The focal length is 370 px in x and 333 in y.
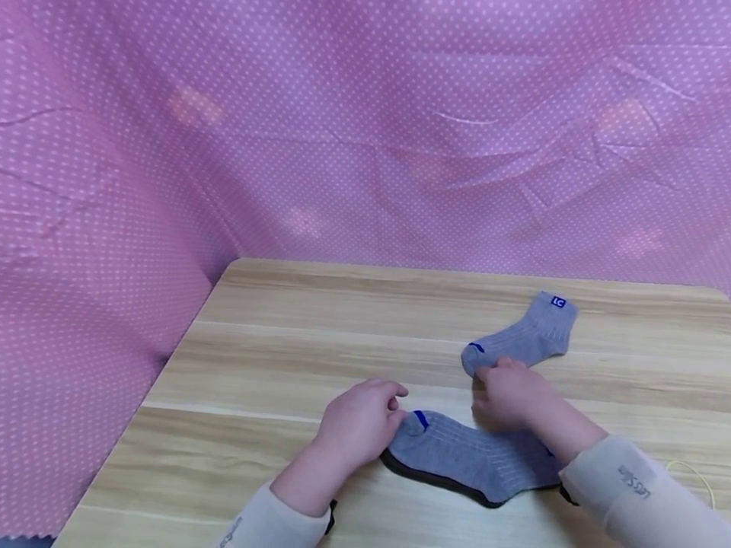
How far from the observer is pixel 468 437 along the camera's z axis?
20.03 inches

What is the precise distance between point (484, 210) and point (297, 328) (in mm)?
409

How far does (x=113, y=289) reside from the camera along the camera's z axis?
21.54 inches

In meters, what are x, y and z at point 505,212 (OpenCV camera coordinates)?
(0.246, -0.121, 0.617)

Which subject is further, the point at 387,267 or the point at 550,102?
the point at 387,267

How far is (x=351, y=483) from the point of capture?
0.51 meters

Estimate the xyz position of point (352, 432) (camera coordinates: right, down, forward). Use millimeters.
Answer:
(-13, 190, 400)

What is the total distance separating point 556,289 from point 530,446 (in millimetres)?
343

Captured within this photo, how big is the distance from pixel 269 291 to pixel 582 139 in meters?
0.62

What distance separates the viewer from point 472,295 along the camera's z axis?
689mm

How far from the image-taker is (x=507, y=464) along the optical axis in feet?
1.54

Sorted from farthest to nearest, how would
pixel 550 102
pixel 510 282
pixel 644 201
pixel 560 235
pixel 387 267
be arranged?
pixel 387 267, pixel 510 282, pixel 560 235, pixel 644 201, pixel 550 102

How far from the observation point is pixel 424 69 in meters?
0.44

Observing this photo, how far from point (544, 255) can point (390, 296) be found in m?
0.31

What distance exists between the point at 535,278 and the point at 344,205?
410 mm

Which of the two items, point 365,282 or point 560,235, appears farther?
point 365,282

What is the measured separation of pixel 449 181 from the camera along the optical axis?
58.4cm

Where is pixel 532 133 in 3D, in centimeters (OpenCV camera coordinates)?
(24.0, -22.4, 50.0)

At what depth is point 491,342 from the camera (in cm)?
60.9

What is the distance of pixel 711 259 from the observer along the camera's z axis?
587 mm

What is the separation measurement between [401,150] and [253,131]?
224 millimetres

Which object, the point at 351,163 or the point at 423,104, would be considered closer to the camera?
the point at 423,104

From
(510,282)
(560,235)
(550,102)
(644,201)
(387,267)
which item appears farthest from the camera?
(387,267)
